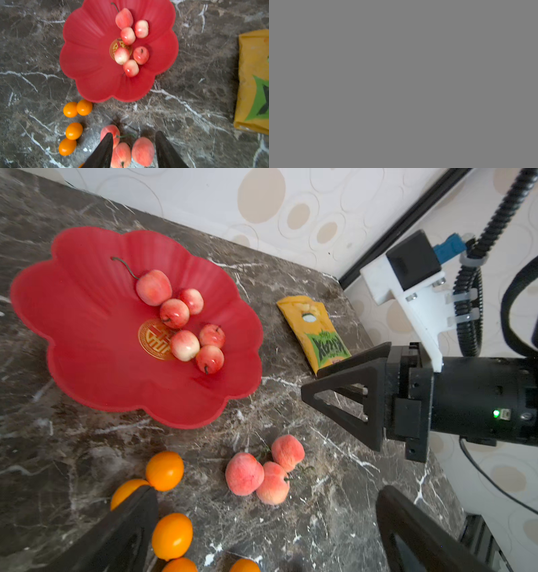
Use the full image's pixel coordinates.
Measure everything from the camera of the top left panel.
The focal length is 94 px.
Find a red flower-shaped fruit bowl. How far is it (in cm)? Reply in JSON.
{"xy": [87, 58], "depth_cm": 23.7}
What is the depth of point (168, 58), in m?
0.17
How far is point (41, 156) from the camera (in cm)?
23.3
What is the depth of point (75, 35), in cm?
22.6
